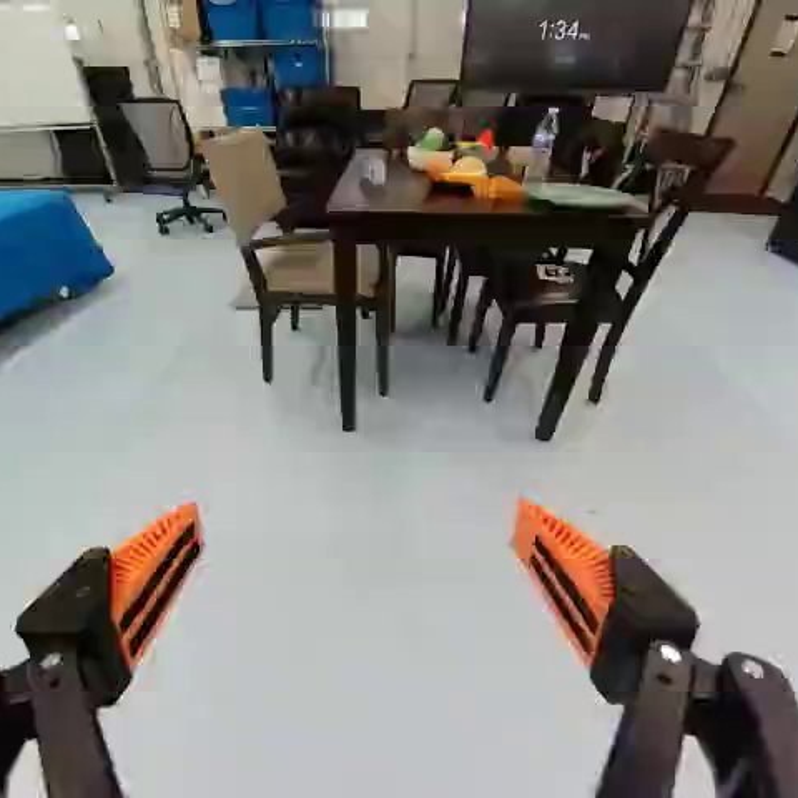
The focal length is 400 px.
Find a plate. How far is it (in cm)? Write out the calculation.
Location: (569, 195)
Opposite edges: (527, 192), (636, 200)
Apparent size = sqrt((636 - 527)**2 + (200 - 192)**2) = 109 px
Physical size ~ 25.1 cm
Depth = focal length * physical size / apparent size = 400 * 25.1 / 109 = 92.1 cm
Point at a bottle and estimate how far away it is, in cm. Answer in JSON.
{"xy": [547, 132], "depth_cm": 103.6}
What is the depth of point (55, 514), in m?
1.143
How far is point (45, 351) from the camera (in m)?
1.831
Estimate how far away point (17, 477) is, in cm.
124.7
